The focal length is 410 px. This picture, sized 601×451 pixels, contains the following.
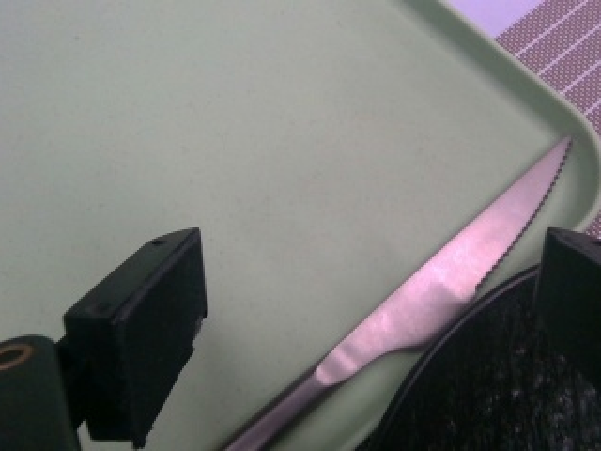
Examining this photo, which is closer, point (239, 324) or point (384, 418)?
point (384, 418)

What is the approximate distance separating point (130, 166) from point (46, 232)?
0.041 m

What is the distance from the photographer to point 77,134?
0.587 feet

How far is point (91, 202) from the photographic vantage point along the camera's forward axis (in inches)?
6.65

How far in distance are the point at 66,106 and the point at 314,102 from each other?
10.7 cm

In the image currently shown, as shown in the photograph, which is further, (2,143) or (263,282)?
(2,143)

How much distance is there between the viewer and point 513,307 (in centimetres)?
12.0

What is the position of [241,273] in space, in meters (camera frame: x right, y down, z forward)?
(-0.022, 0.018, 0.154)

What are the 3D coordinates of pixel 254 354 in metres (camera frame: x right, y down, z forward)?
(-0.016, 0.045, 0.145)

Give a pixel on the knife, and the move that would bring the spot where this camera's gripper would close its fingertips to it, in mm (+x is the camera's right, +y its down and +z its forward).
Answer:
(432,301), offset (28, 20, 27)

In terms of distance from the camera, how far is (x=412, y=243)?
151 millimetres

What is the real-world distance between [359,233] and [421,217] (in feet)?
0.081

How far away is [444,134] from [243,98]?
86mm

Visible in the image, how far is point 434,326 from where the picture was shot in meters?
0.136

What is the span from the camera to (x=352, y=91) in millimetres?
172

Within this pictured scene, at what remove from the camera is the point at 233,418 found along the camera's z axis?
13.9 centimetres

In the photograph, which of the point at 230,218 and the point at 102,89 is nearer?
the point at 230,218

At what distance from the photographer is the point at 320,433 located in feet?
0.437
